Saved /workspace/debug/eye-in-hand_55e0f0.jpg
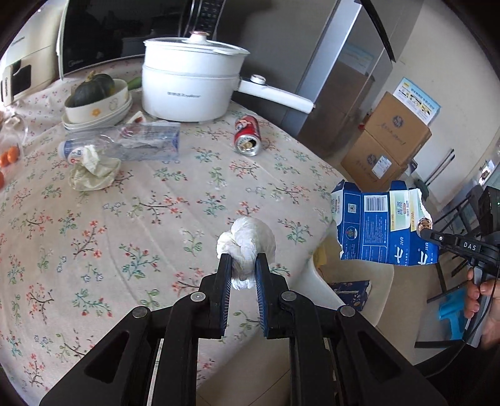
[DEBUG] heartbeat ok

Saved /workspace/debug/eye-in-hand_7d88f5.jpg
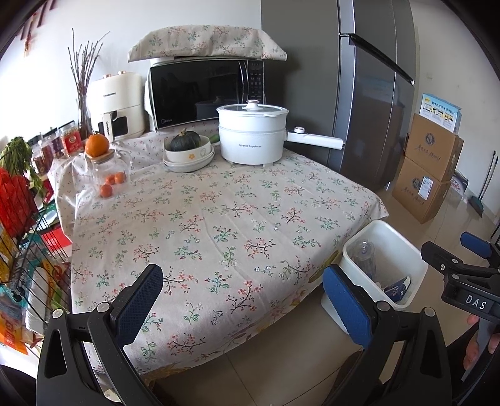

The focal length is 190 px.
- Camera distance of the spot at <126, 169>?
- The camera is 54.2cm from the spot at <126, 169>.
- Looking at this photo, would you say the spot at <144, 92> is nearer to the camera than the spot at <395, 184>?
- yes
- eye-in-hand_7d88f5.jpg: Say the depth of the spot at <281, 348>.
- Estimated at 42.7cm.
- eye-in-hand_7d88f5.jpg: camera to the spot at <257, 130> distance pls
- Roughly 51.6cm.
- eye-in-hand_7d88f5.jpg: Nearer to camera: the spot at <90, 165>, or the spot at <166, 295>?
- The spot at <166, 295> sits closer.
